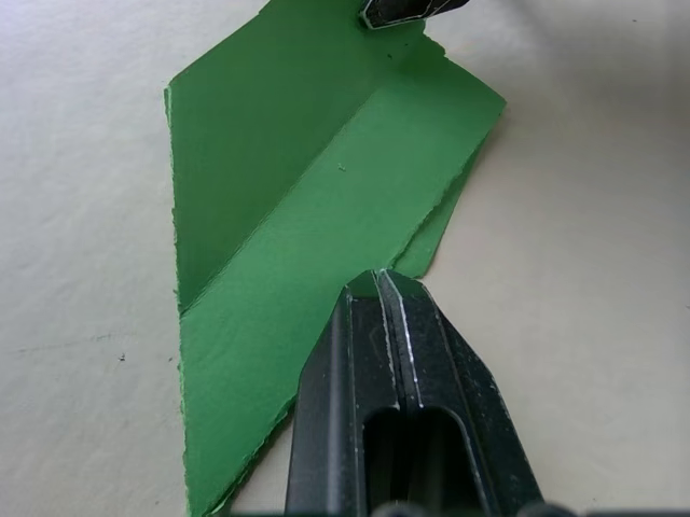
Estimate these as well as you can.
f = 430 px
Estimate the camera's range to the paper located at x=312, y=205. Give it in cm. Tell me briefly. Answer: Seen from the camera, the paper located at x=312, y=205 lies at a depth of 11.0 centimetres.
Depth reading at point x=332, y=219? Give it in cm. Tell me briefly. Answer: Point x=332, y=219 has a depth from the camera of 11.0 centimetres.
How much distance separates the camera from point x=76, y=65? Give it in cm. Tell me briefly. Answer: The range from the camera to point x=76, y=65 is 12.8 centimetres.
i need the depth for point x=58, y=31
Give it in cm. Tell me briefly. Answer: The estimated depth of point x=58, y=31 from the camera is 13.4 centimetres.
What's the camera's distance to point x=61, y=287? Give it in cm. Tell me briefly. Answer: Seen from the camera, point x=61, y=287 lies at a depth of 9.7 centimetres.
